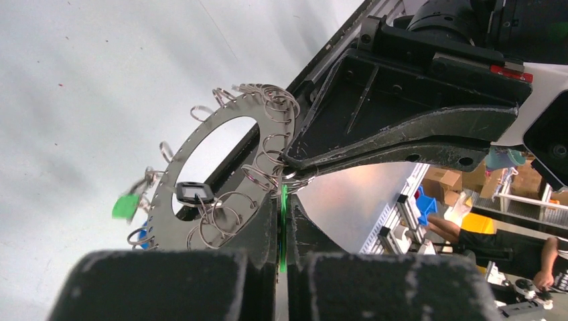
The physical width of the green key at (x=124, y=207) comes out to 0.026 m.
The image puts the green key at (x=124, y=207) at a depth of 0.367 m.
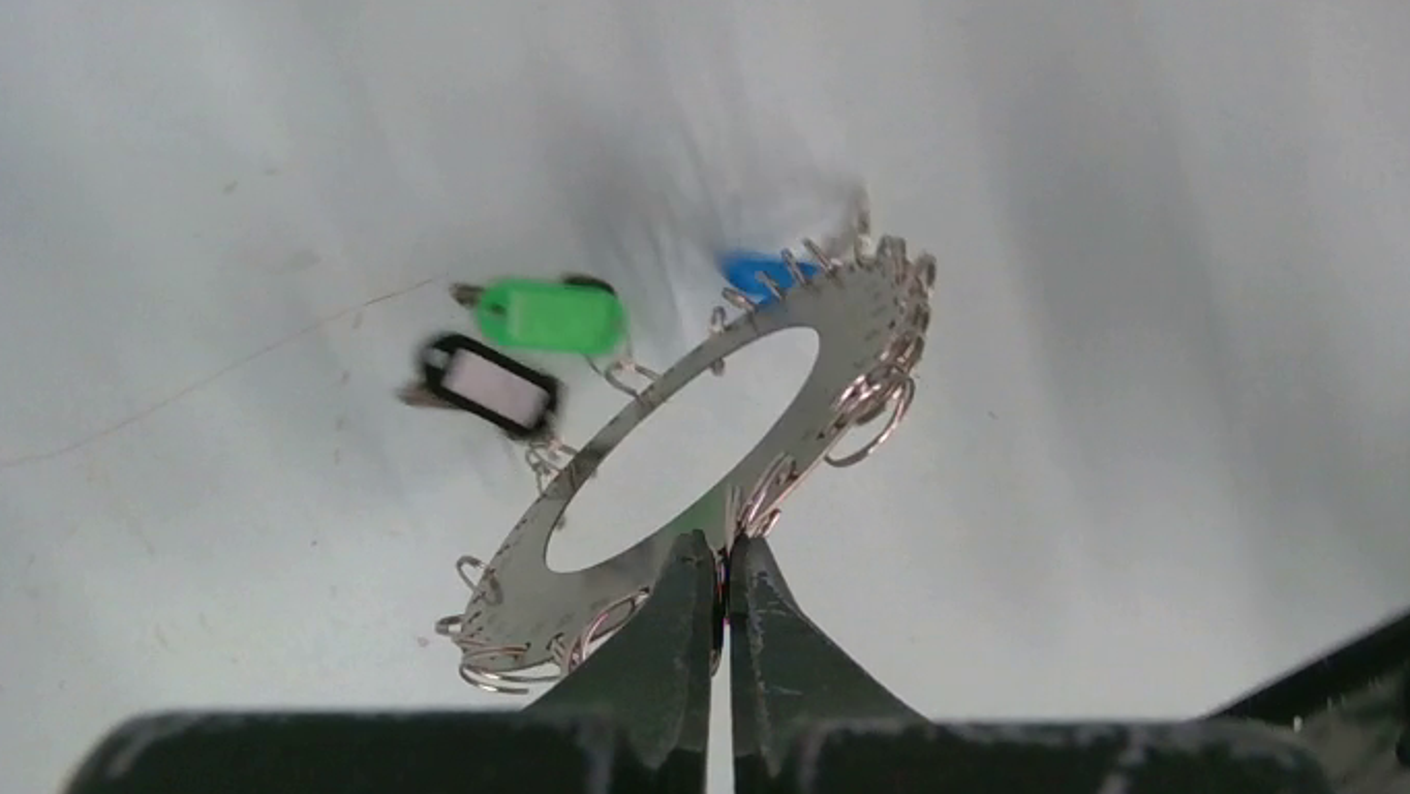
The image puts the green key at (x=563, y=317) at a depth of 0.282 m.
